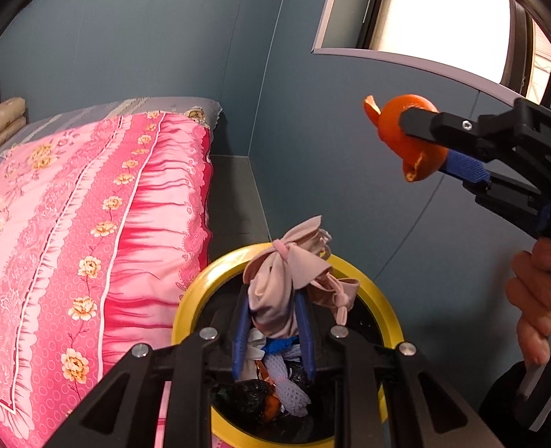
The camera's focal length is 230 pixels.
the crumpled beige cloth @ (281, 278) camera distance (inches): 4.3
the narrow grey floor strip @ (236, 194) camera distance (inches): 52.5
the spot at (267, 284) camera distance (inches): 4.3
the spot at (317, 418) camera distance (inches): 10.6
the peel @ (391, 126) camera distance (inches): 4.3
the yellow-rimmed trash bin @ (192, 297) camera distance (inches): 8.6
